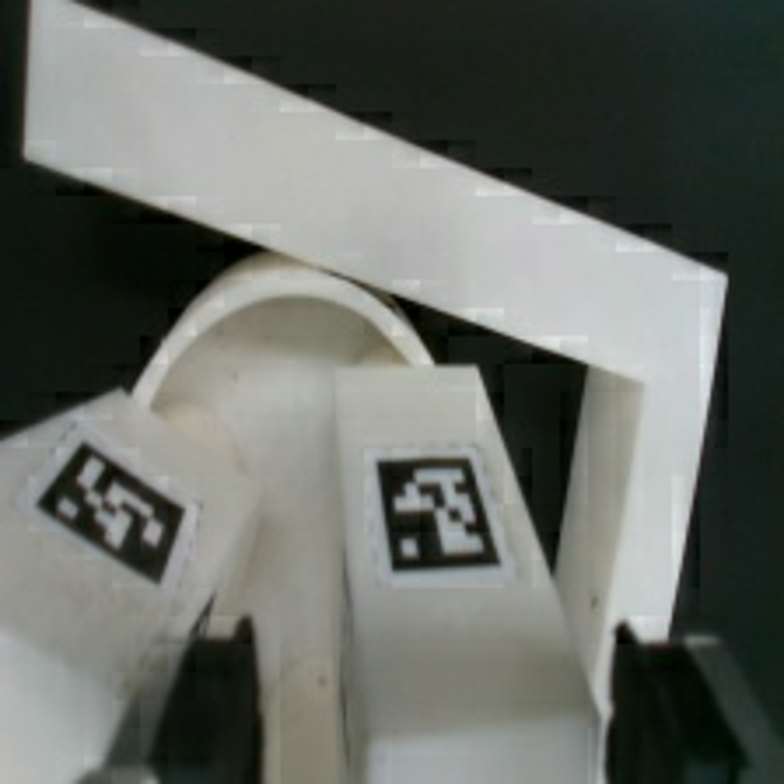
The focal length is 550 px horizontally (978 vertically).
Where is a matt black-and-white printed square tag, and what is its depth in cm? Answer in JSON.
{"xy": [435, 512], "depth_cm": 10.5}
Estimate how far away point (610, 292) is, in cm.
14.7
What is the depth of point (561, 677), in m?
0.09
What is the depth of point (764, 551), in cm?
19.8
